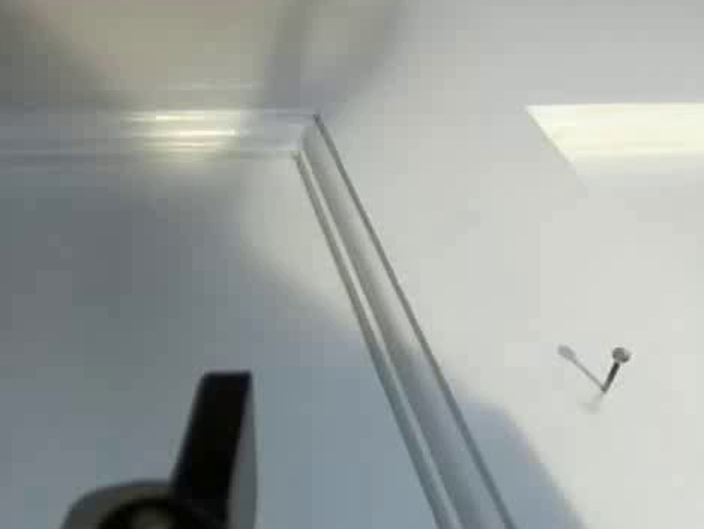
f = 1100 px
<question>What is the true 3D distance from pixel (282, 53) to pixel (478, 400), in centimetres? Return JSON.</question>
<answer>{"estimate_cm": 27.2}</answer>
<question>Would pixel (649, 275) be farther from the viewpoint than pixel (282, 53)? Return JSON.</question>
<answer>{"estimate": false}</answer>
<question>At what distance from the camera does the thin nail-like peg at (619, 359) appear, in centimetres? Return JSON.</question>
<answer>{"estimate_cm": 33.8}</answer>
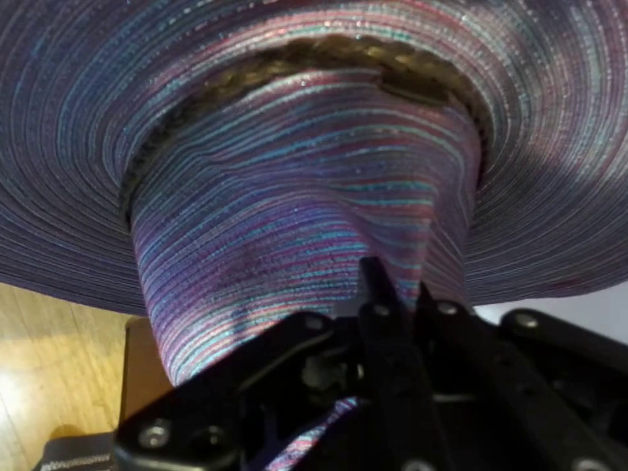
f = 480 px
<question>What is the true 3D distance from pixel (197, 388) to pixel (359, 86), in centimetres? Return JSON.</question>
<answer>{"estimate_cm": 11.3}</answer>
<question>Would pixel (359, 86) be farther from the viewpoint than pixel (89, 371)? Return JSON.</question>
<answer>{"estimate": false}</answer>
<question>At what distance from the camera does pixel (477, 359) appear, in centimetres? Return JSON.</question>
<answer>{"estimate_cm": 10.0}</answer>
